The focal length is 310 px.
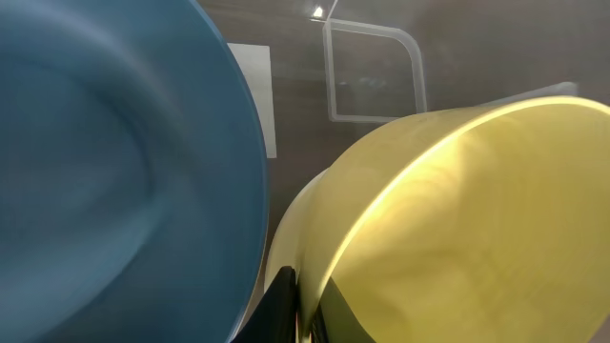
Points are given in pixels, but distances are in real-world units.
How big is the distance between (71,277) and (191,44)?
109mm

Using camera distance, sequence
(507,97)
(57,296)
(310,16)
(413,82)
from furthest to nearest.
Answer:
(507,97) → (413,82) → (310,16) → (57,296)

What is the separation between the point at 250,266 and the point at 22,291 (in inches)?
3.58

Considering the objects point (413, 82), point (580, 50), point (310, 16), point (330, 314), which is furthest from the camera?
point (580, 50)

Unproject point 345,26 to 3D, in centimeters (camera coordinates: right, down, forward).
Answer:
(2.8, -10.4, 22.0)

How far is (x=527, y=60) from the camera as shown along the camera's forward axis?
0.278 meters

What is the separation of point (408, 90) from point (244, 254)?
0.571 ft

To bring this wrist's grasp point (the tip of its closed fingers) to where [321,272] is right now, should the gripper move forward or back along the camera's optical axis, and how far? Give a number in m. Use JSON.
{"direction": "back", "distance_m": 0.021}

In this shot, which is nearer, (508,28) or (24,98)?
(24,98)

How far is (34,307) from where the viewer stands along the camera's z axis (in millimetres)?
122

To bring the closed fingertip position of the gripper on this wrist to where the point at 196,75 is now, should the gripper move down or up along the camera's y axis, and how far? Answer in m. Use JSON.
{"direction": "up", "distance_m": 0.074}

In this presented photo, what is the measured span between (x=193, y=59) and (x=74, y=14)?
50 millimetres

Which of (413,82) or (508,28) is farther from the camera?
(508,28)

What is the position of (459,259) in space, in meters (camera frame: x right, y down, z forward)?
(0.074, 0.042, 0.148)

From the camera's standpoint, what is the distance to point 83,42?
0.130 metres

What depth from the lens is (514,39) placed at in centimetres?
27.7

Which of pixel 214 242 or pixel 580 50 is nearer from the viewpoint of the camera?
pixel 214 242

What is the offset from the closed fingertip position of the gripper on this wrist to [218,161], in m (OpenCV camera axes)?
(-0.036, -0.038, 0.036)

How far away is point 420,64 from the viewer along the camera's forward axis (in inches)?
9.34

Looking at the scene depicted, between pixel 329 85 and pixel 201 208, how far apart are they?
0.122 m

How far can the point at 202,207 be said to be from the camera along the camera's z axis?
13.5cm

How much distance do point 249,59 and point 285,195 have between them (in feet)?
0.287

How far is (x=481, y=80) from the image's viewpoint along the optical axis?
256 millimetres

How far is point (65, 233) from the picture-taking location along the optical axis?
5.10 inches

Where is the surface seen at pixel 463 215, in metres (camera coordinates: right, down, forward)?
(0.076, 0.021, 0.147)

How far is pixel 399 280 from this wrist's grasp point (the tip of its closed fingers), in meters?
0.074

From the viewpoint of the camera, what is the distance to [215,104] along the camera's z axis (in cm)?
12.9
